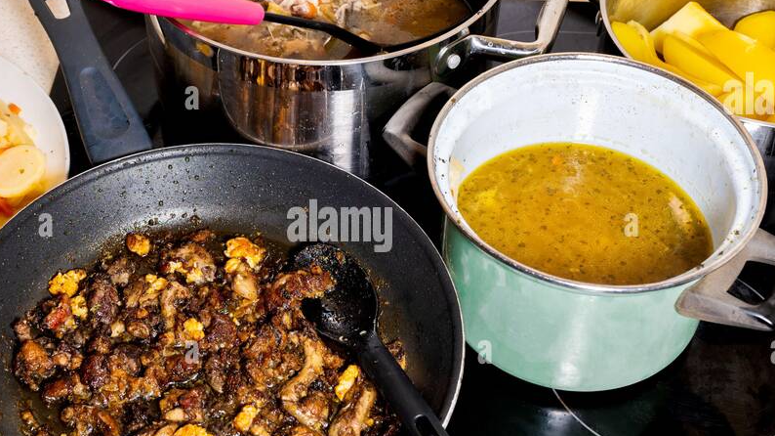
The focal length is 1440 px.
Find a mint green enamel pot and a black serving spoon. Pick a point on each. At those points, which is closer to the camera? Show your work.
Mint green enamel pot: pixel (604, 313), depth ≈ 74.4 cm
Black serving spoon: pixel (218, 8), depth ≈ 86.1 cm
Comparison: 74.4 < 86.1
Closer to the camera: mint green enamel pot
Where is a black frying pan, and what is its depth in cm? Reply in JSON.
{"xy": [169, 204], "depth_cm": 90.2}
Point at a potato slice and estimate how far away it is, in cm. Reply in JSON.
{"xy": [746, 57], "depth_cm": 89.4}
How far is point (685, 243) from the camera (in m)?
0.810
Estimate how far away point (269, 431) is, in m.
0.803
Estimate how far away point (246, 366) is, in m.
0.823
